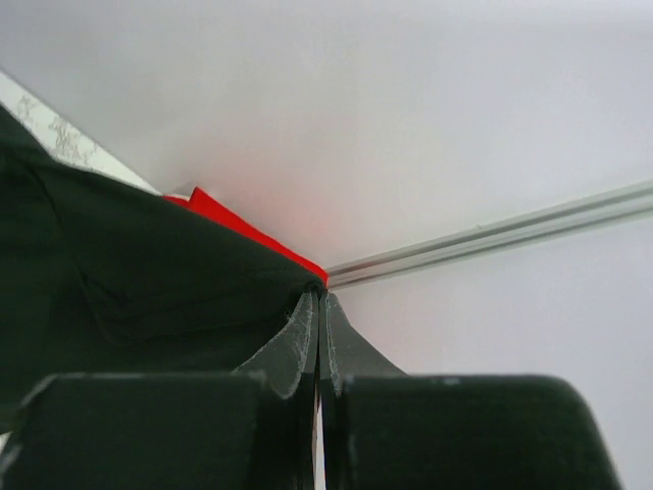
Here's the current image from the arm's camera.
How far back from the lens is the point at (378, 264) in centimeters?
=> 63.3 centimetres
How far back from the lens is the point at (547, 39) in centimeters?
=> 34.9 centimetres
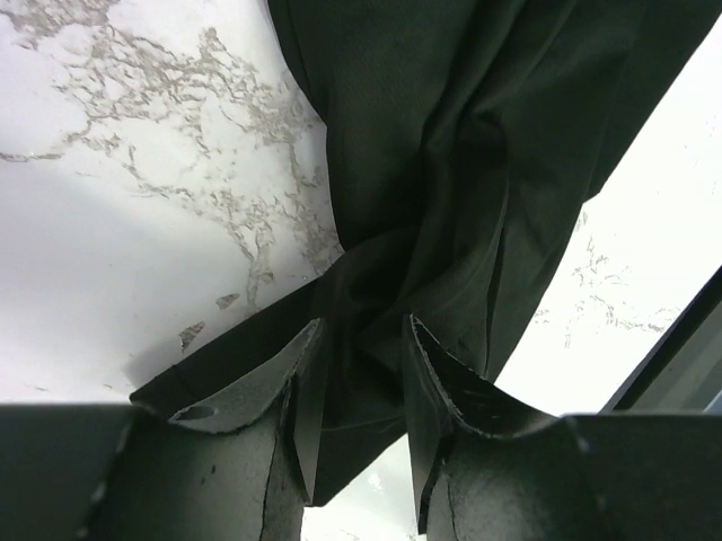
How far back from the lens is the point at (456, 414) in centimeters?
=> 7.3 centimetres
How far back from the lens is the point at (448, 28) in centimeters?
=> 16.3 centimetres
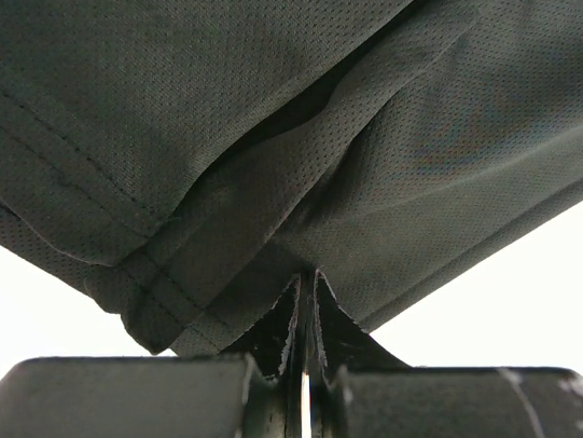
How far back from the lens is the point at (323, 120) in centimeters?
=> 10.2 centimetres
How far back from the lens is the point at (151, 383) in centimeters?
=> 3.4 centimetres
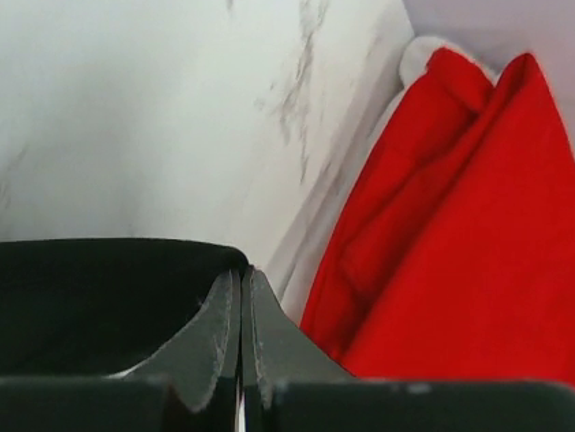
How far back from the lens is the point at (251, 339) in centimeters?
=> 9.4 centimetres
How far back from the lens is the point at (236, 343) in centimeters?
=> 9.3 centimetres
